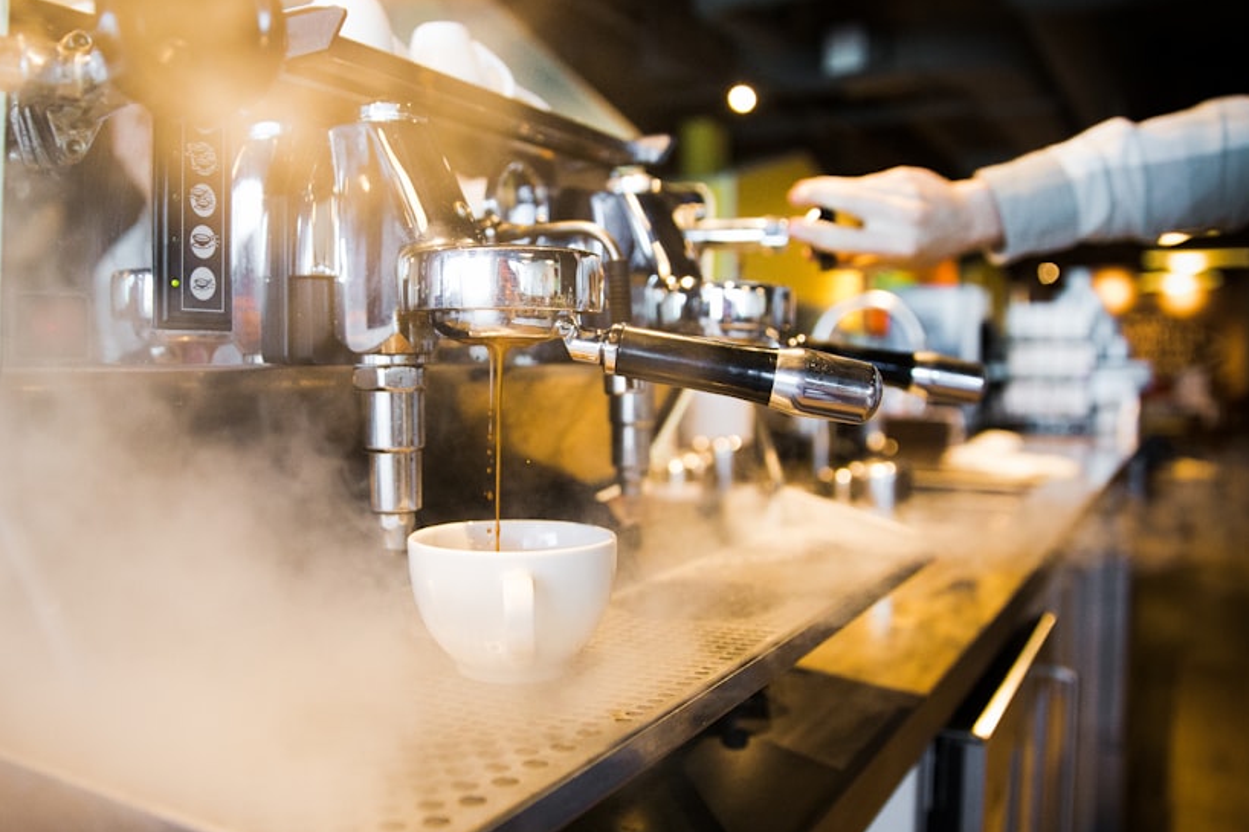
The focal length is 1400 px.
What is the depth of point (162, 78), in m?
0.484
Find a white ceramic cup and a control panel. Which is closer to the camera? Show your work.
White ceramic cup: pixel (512, 593), depth ≈ 52.1 cm
Control panel: pixel (193, 226), depth ≈ 62.3 cm
Depths: 52.1 < 62.3
Closer: white ceramic cup
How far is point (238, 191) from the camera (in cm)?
63.6
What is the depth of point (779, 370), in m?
0.557
